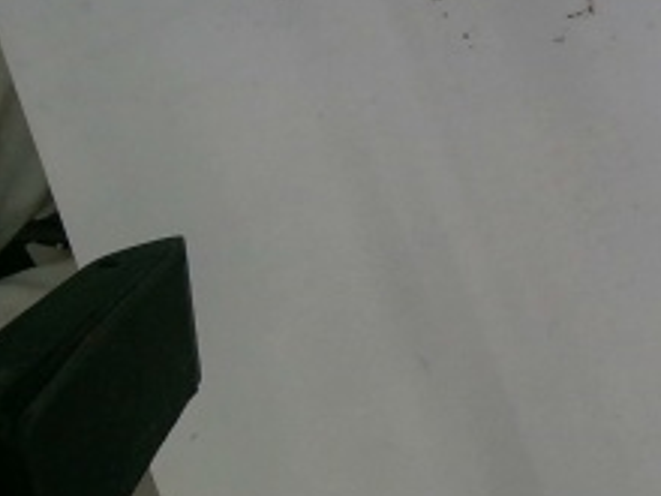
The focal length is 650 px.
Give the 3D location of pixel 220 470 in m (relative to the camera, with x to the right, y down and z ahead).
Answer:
(-0.041, 0.086, 0.266)

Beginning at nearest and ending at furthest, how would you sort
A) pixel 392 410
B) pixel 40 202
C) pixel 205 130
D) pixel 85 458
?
pixel 85 458
pixel 392 410
pixel 205 130
pixel 40 202

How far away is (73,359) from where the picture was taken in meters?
0.07

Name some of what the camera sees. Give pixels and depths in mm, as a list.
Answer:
- bare sheet [521, 166]: 265 mm

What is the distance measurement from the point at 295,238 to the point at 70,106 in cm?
11.3

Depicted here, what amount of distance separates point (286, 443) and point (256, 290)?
0.06 meters

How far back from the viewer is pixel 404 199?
27.0cm

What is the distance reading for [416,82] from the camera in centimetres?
27.6

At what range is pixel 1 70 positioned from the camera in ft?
1.48

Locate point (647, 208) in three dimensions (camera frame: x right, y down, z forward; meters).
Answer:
(0.132, -0.016, 0.256)

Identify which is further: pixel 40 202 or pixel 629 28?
pixel 40 202

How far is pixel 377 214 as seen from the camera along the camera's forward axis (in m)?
0.27

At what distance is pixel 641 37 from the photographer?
266mm

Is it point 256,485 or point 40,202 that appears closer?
point 256,485

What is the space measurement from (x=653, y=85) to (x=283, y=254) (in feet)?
0.57

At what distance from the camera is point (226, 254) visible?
277 mm

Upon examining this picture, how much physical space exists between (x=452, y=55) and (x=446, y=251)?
86 mm

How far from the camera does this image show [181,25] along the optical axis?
0.29m
